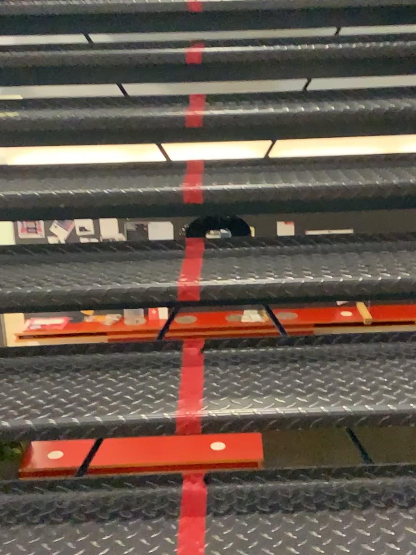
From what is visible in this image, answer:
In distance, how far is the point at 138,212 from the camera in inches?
80.1

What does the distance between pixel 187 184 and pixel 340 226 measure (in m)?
0.44

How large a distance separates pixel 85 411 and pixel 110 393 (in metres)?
0.08

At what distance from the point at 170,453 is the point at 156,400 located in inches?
4.4

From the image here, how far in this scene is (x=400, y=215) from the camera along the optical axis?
2026 mm

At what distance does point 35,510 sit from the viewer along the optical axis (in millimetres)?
1462

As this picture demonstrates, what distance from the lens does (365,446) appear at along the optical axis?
148cm

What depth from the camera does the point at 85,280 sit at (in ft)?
5.80

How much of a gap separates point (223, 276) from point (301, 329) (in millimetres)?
220

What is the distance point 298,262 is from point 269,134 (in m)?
0.65

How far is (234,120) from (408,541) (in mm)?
1431

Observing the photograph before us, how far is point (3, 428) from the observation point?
146 centimetres

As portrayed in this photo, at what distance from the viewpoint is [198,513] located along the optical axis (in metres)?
1.40

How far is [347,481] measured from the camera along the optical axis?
1479 mm

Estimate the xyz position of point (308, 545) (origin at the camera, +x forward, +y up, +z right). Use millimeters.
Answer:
(1306, -466, 175)

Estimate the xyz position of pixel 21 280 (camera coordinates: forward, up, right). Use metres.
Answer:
(1.77, -0.01, -0.43)

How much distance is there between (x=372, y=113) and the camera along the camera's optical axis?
7.44 feet

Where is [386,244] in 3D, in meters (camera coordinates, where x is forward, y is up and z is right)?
(1.88, 0.08, 0.45)
